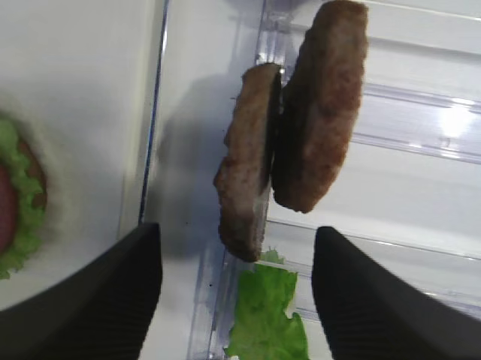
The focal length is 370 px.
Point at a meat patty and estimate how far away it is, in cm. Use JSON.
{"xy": [243, 178], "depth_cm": 13.1}
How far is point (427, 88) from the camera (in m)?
0.214
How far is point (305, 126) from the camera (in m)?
0.132
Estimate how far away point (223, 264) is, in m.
0.239
